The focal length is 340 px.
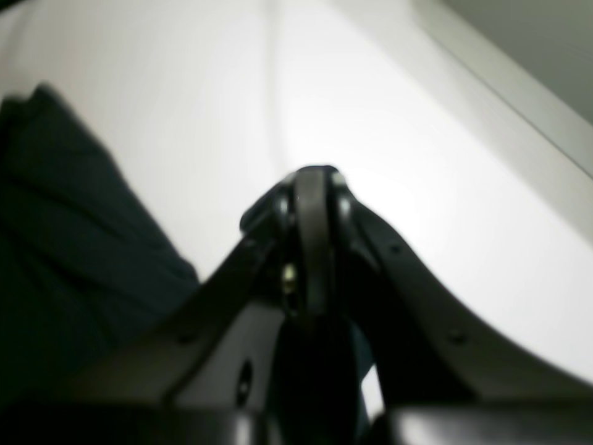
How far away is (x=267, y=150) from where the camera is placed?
0.35m

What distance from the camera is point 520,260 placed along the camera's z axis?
30.9 cm

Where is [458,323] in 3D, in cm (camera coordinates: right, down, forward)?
(2.9, 1.8, 5.9)

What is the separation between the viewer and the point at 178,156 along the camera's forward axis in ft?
1.13

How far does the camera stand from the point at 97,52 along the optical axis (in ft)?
1.30

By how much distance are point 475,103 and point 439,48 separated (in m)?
0.09

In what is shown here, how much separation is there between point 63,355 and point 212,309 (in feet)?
0.88

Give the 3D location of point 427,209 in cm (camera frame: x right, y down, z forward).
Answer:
(13.1, -1.3, 32.8)

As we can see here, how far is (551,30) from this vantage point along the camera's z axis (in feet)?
1.16

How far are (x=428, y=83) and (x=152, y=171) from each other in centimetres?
32.5

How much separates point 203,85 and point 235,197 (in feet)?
0.47

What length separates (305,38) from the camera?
1.373ft

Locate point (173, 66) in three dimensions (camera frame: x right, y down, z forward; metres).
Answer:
(-0.136, -0.175, 0.391)

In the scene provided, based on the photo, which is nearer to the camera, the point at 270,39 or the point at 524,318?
the point at 524,318

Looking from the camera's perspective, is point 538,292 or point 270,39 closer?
point 538,292

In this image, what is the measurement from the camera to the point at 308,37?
0.42 metres

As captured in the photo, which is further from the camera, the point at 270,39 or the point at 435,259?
the point at 270,39

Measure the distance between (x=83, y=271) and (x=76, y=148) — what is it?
127 mm

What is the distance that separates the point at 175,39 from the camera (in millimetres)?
408

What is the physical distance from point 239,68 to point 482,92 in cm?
29.0

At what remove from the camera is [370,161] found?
34.9cm
